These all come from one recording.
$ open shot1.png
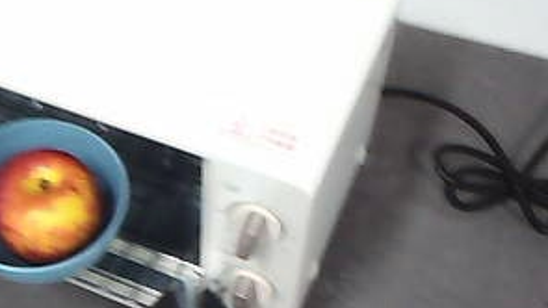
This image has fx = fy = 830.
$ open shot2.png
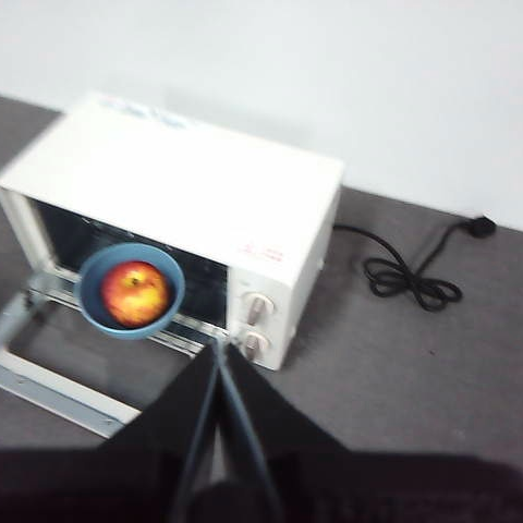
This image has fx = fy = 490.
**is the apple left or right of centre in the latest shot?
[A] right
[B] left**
B

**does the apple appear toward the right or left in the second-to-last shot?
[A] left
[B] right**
A

